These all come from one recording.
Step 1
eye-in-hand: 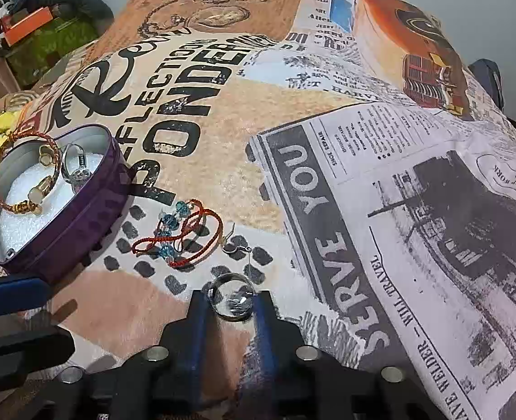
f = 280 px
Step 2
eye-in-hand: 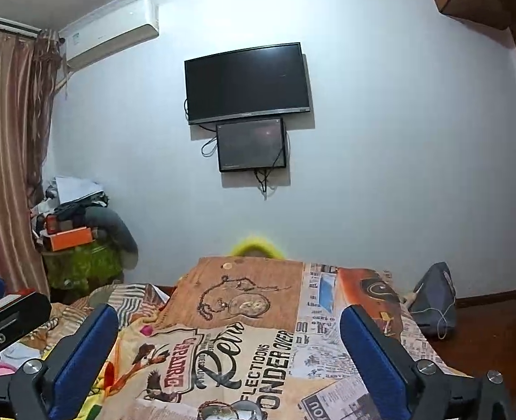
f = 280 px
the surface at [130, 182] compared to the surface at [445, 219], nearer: the surface at [445, 219]
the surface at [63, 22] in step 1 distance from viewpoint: 1010 millimeters
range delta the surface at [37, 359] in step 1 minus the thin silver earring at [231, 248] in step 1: -73 millimeters
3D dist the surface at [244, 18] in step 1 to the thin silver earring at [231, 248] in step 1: 481 millimeters
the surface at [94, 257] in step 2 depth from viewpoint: 1594 millimeters
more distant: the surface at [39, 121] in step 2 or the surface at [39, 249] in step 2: the surface at [39, 121] in step 2
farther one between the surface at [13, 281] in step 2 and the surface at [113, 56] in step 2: the surface at [113, 56] in step 2
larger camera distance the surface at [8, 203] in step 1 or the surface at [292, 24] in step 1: the surface at [292, 24] in step 1
